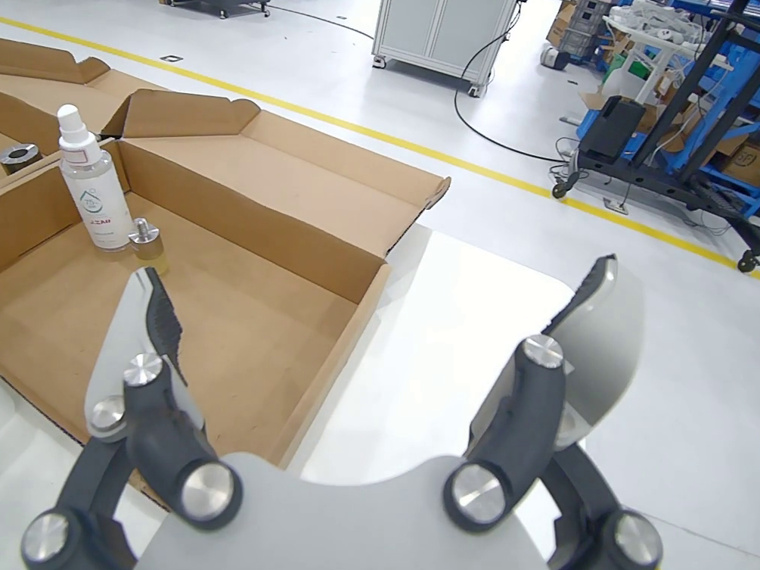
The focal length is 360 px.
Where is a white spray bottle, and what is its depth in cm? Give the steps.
Pixel: (85, 177)
Edge pixels: (67, 186), (115, 170)
Size in the image = √((115 − 67)² + (186 − 170)²) = 51 px
Physical size ≈ 4.0 cm
Depth = focal length × physical size / size in the image = 360 × 4.0 / 51 = 28.2 cm
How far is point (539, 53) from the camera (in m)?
4.017
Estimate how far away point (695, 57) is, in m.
1.494
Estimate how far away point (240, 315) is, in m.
0.331
